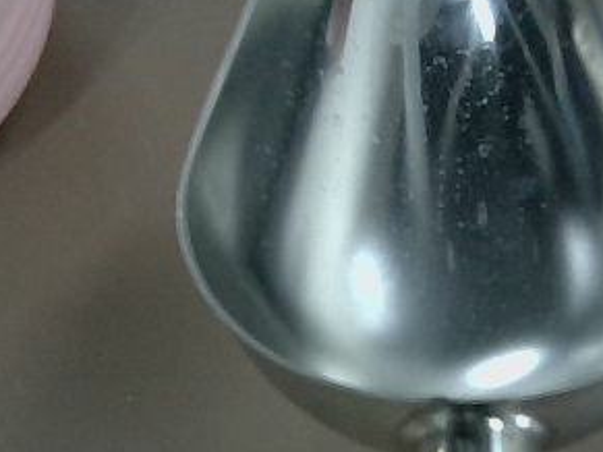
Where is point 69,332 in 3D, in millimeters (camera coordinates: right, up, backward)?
(-82, -38, -348)

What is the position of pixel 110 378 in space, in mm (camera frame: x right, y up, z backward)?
(-66, -53, -340)

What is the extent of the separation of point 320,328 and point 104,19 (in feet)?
0.930

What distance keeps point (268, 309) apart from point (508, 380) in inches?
1.38

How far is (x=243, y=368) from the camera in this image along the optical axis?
334 millimetres

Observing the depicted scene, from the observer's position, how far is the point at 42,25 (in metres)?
0.325

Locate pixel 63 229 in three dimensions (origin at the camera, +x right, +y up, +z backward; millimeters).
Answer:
(-87, -1, -362)

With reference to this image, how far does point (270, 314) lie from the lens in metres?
0.135

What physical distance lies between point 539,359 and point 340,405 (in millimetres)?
32

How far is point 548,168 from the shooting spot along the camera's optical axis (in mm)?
135

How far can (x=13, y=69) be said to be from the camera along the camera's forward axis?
31.4cm

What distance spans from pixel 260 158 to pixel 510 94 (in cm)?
3.8

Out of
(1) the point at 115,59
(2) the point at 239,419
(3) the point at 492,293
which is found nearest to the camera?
(3) the point at 492,293

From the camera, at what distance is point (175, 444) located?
329 mm

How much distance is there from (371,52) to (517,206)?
1.32 inches

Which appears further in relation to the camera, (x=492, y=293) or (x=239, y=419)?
(x=239, y=419)

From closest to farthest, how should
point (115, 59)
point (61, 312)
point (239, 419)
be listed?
point (239, 419)
point (61, 312)
point (115, 59)

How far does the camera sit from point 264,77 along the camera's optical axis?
148mm

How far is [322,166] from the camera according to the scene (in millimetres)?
143

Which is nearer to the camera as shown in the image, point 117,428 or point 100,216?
point 117,428

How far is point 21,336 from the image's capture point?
35.1 cm

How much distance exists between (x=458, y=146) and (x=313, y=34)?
0.031 meters

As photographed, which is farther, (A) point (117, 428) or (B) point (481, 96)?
(A) point (117, 428)
